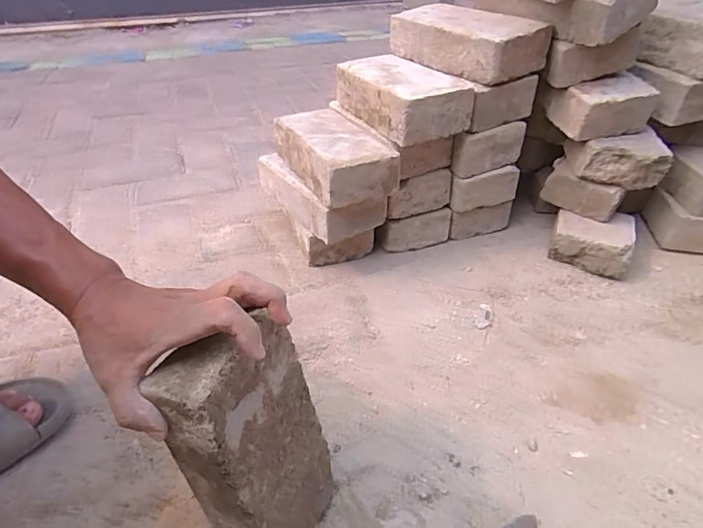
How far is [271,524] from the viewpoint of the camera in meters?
0.349

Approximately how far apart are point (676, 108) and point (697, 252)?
228 millimetres

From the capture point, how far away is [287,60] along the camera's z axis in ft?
5.089

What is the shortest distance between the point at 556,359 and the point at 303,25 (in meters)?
1.944

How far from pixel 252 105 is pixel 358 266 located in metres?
0.705

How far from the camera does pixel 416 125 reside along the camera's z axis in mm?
570

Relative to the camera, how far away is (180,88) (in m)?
1.352

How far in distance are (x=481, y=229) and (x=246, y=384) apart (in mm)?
532

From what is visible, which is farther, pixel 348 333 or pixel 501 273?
pixel 501 273

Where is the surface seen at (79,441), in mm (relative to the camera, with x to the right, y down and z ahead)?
(-293, 190, 469)

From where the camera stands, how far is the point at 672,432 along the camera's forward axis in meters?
0.502

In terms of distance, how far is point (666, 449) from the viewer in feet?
1.594

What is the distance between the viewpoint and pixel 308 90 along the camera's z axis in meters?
1.264

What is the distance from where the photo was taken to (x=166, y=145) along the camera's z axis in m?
1.032

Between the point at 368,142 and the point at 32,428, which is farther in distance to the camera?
the point at 368,142

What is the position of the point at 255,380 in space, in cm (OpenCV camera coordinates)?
(-7.1, 8.4, 32.7)

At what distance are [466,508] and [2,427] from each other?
45.9 centimetres

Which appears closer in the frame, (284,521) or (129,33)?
(284,521)

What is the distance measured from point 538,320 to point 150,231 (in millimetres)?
638

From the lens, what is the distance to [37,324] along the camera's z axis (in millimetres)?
582

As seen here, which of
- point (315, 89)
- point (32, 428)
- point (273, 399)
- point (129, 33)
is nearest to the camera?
point (273, 399)

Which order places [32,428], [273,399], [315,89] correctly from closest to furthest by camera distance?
[273,399] → [32,428] → [315,89]

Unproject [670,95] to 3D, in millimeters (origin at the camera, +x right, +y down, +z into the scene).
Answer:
(425, -227, 633)
